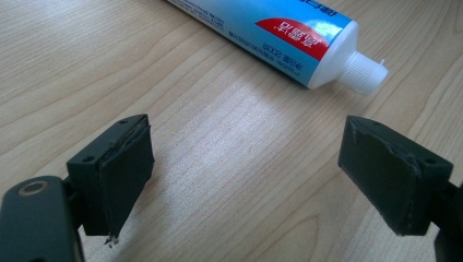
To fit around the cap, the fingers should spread 17 mm.
